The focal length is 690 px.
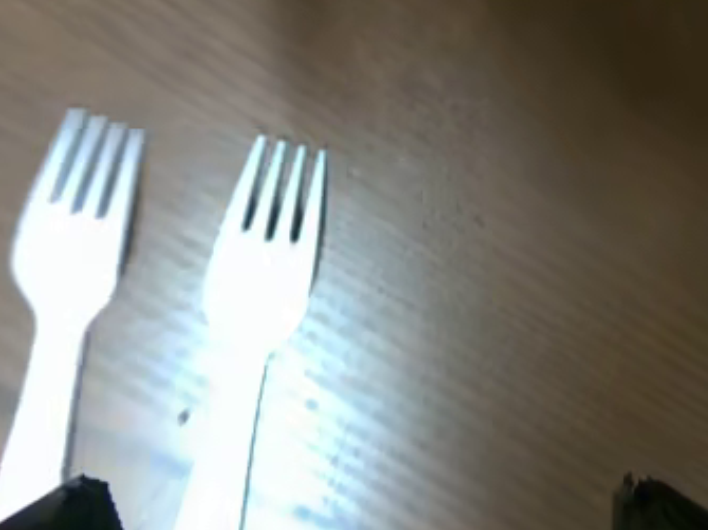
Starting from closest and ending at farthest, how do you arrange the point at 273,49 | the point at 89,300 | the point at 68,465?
the point at 273,49 < the point at 89,300 < the point at 68,465

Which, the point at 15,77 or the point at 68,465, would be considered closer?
the point at 15,77

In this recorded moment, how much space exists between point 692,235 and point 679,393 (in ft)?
0.16

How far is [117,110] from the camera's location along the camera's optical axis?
0.17m

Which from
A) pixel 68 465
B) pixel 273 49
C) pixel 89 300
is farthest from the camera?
pixel 68 465

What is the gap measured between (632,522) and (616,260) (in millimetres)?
106

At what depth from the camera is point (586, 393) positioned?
7.72 inches

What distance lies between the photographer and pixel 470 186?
17.8 centimetres

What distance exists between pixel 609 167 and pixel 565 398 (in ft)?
0.22

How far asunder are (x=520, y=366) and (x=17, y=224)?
0.14 m

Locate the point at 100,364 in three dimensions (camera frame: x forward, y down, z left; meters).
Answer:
(0.197, 0.029, 0.073)

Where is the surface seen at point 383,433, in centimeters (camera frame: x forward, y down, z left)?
(20.2, 5.0, -0.9)

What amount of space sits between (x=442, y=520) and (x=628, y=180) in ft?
0.38

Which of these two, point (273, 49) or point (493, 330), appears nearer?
point (273, 49)

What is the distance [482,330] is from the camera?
19.0 cm

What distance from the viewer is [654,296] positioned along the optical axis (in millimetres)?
186

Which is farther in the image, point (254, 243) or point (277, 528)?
point (277, 528)

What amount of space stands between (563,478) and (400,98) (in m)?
0.12

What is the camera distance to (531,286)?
18.6 centimetres

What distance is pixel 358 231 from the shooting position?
0.598 feet

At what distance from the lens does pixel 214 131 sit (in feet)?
0.57

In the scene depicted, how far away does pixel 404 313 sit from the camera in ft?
0.62

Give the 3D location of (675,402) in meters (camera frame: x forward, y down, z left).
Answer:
(0.196, 0.040, -0.093)
